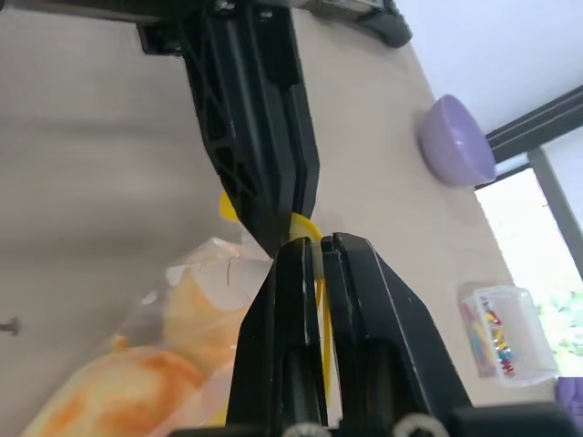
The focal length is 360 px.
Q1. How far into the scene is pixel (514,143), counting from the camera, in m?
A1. Approximately 0.71 m.

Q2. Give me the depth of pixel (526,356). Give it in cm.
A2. Approximately 40 cm.

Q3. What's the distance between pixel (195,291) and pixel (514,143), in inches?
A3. Approximately 30 in.

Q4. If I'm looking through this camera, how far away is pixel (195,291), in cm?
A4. Approximately 16 cm.

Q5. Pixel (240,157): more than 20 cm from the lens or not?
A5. No.

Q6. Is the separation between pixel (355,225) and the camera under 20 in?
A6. Yes.

